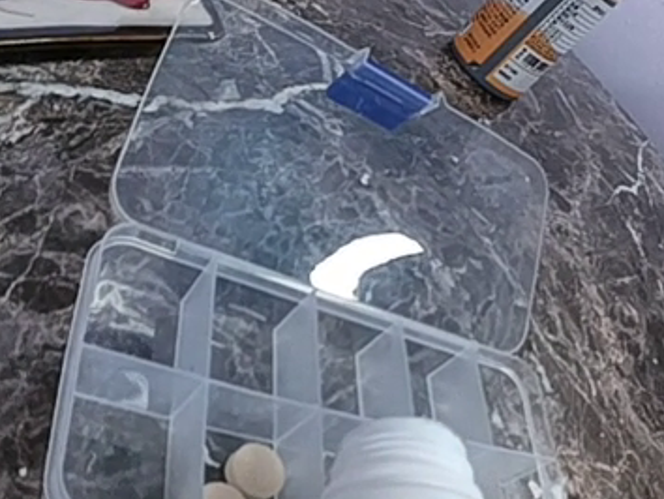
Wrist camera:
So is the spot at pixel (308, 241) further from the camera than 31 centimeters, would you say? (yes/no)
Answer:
No.
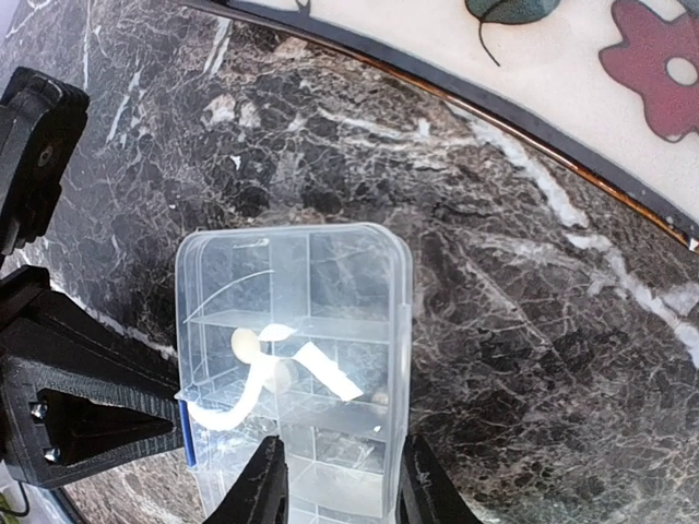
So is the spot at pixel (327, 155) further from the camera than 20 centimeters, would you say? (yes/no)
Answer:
No.
